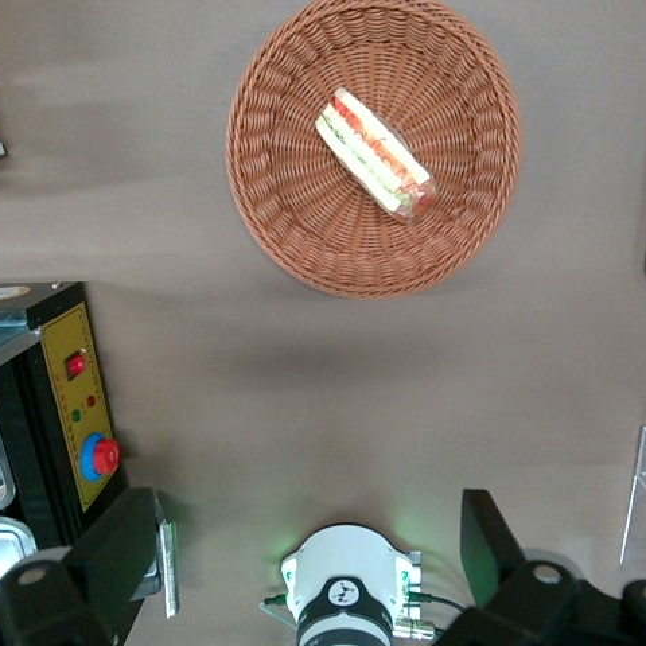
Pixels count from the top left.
Looking through the wrist camera, do I go up or down to face the sandwich head-on? up
camera to the sandwich distance pls
Report lengths in inches. 18.8
The sandwich is on the left or the right of the end effector? right
